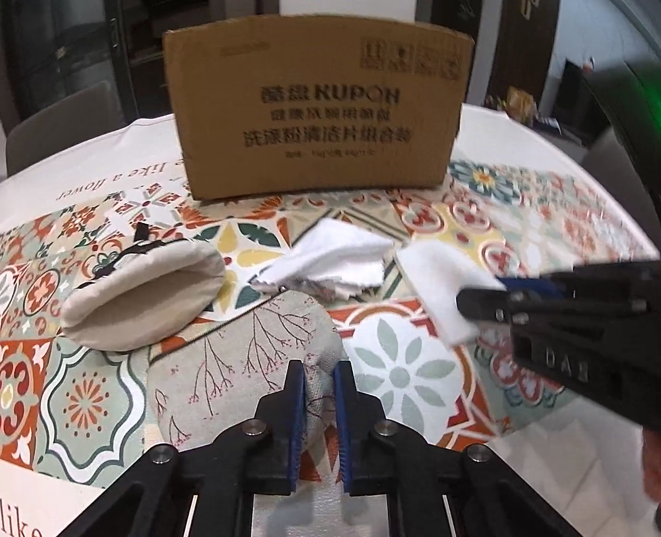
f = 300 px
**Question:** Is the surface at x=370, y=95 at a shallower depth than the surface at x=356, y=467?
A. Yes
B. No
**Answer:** B. No

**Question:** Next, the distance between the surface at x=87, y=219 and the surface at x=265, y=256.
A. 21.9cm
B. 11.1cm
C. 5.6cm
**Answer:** A. 21.9cm

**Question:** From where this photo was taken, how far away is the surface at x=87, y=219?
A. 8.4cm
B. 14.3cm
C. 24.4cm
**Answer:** C. 24.4cm

